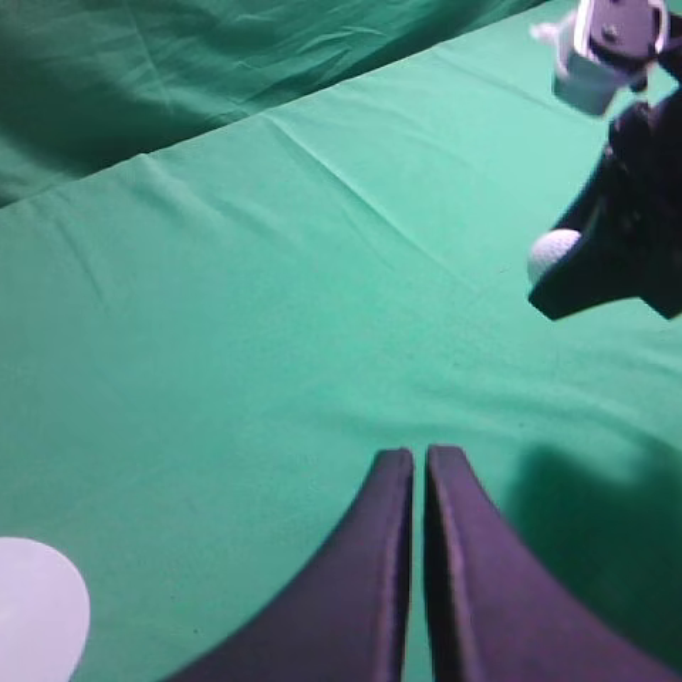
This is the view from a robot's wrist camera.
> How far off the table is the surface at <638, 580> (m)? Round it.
0.00m
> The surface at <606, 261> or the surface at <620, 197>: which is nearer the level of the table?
the surface at <606, 261>
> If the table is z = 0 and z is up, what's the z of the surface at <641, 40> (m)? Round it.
0.22m
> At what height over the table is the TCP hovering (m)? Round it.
0.24m
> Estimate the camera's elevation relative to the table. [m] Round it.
0.35m
